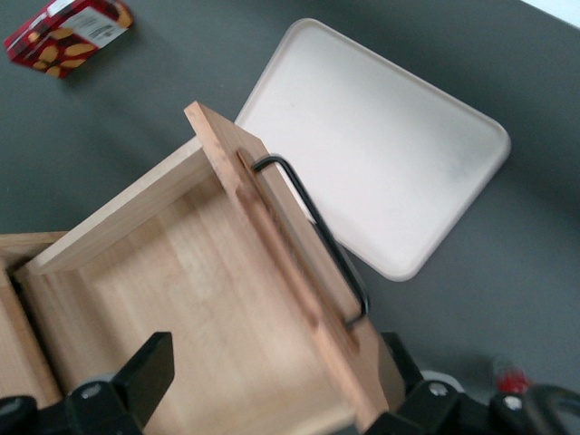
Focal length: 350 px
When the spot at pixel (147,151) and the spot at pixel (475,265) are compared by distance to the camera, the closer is the spot at pixel (475,265).
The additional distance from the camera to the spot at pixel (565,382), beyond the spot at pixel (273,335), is 13 centimeters.
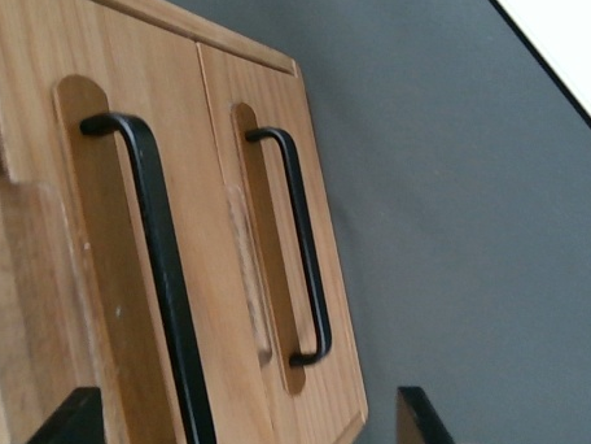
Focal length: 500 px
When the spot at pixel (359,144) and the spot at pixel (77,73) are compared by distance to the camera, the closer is the spot at pixel (77,73).
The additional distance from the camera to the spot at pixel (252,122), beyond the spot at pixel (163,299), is 14 centimeters.
